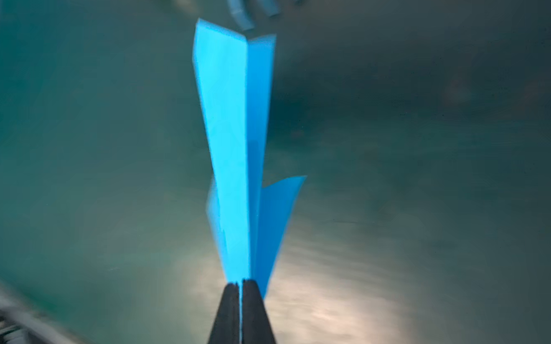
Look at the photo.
Operator: Determine the distance from the spot at pixel <451, 298> to the spot at pixel <98, 233>.
A) 1126mm B) 1893mm C) 670mm D) 399mm
Robot: D
Operator: Determine the distance from the spot at pixel <409, 92> to the spot at pixel <461, 239>.
A) 286mm B) 185mm C) 120mm D) 78mm
Robot: C
Operator: Determine the distance from the spot at pixel <12, 23> to the spot at pixel <454, 258>.
A) 486mm B) 1144mm C) 745mm
Robot: C
Operator: Check whether the distance from the camera to the spot at pixel <461, 239> is below 400mm.
A) No B) Yes
Robot: B
Operator: What's the range from the camera to the spot at pixel <451, 298>?
A) 120mm B) 259mm
Robot: B
